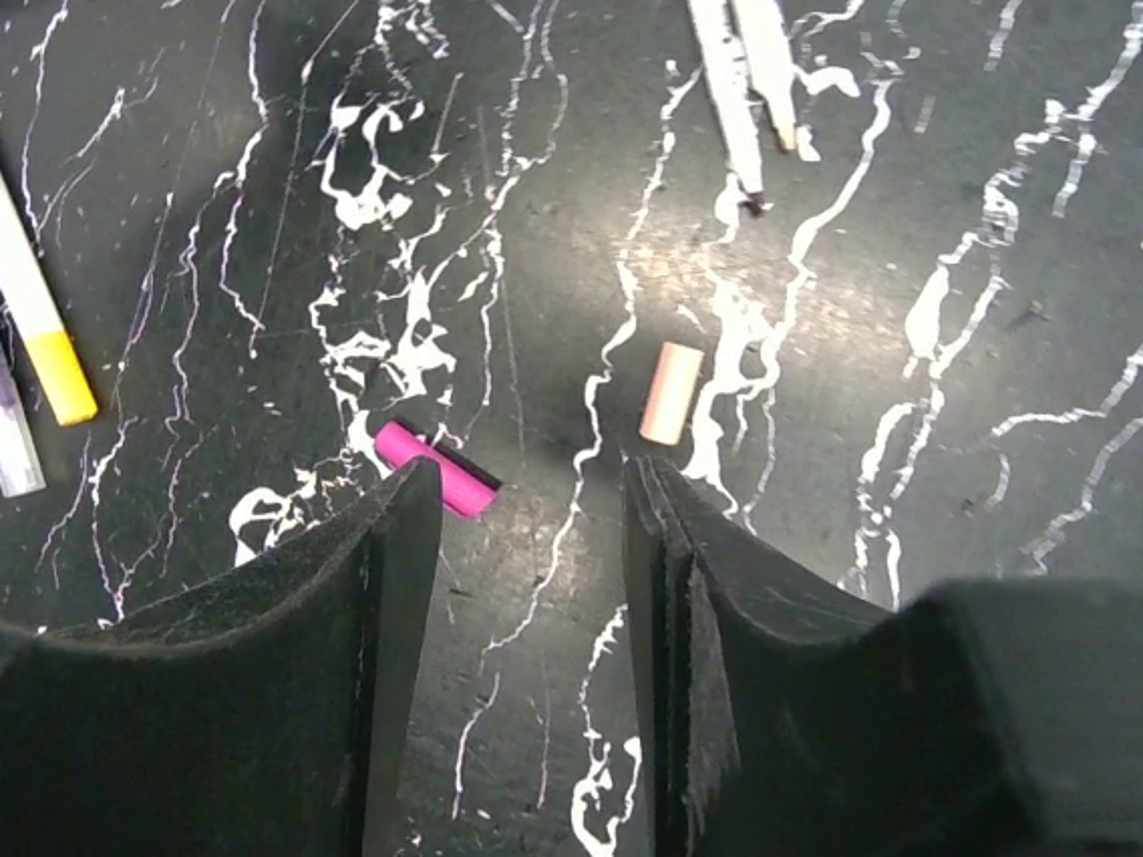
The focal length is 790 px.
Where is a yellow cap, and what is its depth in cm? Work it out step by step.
Location: (59, 373)
Edge pixels: (44, 334), (79, 421)
Size in pixels = √((79 - 44)² + (421 - 334)²) = 94 px
Physical size ≈ 3.1 cm
Distance = focal length × physical size / size in pixels = 790 × 3.1 / 94 = 26.1 cm
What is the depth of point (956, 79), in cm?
23.7
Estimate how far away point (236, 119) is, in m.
0.259
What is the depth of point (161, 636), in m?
0.065
